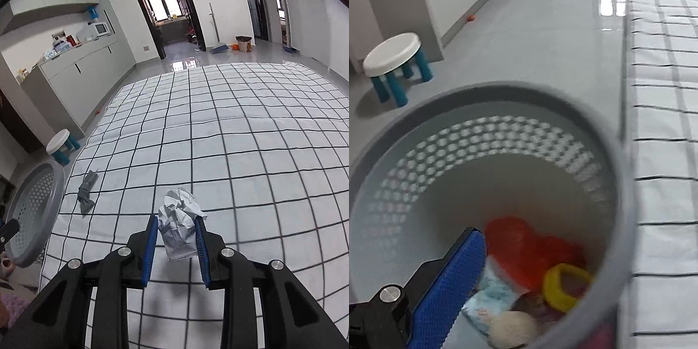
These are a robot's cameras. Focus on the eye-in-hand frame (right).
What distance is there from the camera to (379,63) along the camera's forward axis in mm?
1034

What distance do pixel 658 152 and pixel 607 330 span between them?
0.144 metres

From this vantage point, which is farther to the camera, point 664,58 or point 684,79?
point 664,58

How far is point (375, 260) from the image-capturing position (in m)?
0.272

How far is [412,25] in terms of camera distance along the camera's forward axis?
122.0 centimetres

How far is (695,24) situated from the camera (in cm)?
35.0

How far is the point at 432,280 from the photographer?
0.088m

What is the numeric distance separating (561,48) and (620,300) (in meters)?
1.200

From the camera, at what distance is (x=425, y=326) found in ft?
0.247

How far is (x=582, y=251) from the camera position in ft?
1.288

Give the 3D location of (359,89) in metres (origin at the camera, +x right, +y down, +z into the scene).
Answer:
(-0.866, -0.391, 1.372)

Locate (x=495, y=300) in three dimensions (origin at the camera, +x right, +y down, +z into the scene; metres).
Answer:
(-0.044, 0.163, 0.379)

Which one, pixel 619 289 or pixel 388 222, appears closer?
pixel 619 289

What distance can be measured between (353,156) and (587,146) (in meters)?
1.075

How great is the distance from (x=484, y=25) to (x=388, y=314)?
5.411ft

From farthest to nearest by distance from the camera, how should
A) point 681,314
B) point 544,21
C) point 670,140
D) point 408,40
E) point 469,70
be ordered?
point 544,21 > point 469,70 > point 408,40 > point 670,140 > point 681,314

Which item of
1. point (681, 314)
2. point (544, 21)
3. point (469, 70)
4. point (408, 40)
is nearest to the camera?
point (681, 314)

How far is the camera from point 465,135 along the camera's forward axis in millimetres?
337

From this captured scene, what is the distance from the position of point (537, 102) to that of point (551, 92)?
0.021m

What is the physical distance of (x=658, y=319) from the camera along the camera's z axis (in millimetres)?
157

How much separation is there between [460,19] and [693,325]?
1.638m

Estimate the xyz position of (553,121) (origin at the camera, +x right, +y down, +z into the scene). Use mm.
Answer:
(28, -50, 286)

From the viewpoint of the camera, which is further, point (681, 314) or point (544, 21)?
point (544, 21)
